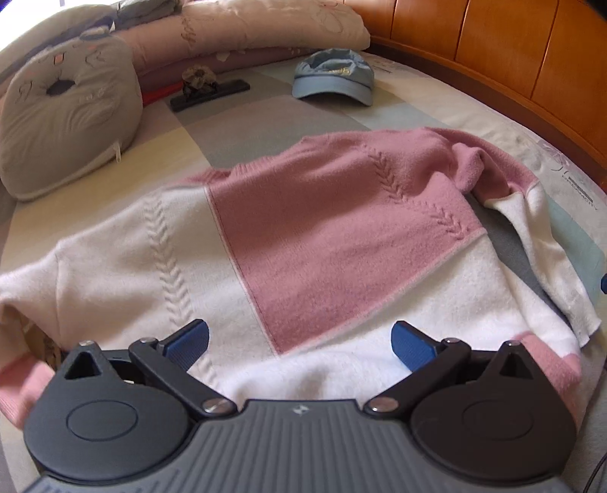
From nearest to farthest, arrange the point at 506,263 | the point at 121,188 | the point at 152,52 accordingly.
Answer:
the point at 506,263, the point at 121,188, the point at 152,52

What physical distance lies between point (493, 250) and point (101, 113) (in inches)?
20.66

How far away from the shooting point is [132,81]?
1.169ft

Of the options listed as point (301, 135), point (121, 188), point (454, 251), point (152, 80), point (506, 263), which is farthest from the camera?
point (152, 80)

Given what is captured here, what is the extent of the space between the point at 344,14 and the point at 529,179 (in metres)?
0.770

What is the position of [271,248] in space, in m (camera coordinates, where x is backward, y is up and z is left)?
(-0.242, 0.007, 0.025)

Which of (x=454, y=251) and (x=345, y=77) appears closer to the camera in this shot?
(x=454, y=251)

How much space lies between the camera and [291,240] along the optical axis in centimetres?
24.8

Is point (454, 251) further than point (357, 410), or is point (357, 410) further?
point (454, 251)

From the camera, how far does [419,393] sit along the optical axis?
0.210ft

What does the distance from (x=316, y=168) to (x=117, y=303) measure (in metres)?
0.224

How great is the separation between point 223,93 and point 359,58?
0.316 metres

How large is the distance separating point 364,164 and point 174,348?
259 millimetres

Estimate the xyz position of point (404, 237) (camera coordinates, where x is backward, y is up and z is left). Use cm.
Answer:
(-21.9, 1.5, -8.4)

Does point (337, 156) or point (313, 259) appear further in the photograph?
point (337, 156)

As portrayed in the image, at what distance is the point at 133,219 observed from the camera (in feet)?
0.770

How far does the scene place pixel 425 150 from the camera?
0.301m

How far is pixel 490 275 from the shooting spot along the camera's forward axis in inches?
7.20

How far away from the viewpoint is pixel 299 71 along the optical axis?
19.41 inches

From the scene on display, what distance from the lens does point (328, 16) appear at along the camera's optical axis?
1.997ft

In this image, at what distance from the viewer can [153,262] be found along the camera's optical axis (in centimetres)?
21.8

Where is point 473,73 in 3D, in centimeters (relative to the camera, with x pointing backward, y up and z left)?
(-55.4, 51.0, -48.2)

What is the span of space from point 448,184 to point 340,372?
0.709 feet
